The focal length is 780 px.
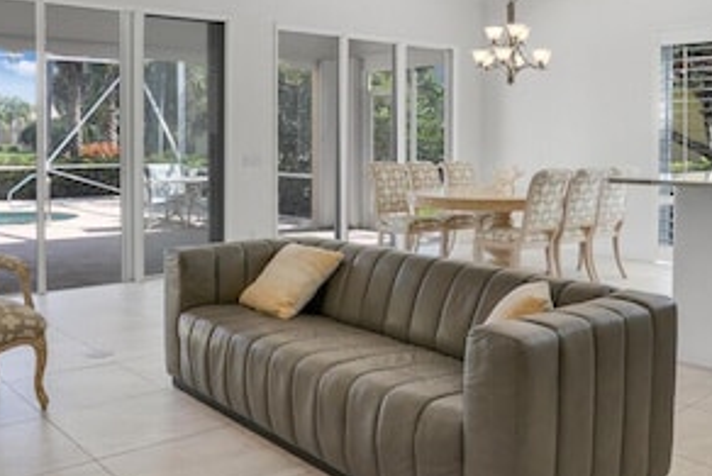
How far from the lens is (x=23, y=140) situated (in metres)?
5.81

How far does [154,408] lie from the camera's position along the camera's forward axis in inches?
143

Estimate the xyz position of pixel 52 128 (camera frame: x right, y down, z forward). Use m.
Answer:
(-2.37, -0.86, 5.93)

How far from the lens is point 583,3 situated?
8.15m

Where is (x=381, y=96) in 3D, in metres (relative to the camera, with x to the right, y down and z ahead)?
(0.28, -1.58, 8.47)

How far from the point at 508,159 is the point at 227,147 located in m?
3.60

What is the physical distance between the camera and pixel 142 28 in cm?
631

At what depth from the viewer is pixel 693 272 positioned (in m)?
4.48

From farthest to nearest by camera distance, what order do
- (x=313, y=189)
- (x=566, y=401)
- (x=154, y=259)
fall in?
(x=313, y=189), (x=154, y=259), (x=566, y=401)

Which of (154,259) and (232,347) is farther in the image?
(154,259)

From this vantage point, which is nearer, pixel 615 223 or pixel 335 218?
pixel 615 223

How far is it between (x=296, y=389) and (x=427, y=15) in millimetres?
6464

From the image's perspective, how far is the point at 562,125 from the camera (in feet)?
27.9

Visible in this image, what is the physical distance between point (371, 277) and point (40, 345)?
1525 mm

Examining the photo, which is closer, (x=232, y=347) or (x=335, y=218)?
(x=232, y=347)

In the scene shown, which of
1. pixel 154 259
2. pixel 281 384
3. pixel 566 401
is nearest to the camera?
pixel 566 401

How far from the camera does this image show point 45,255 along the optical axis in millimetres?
6056

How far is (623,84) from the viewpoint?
26.1 ft

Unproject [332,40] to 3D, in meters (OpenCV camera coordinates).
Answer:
(-0.24, -2.04, 7.79)

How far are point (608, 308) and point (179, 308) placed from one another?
211cm

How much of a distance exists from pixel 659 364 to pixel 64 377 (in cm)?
288

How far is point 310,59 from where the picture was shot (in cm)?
769

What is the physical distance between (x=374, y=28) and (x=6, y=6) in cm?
374
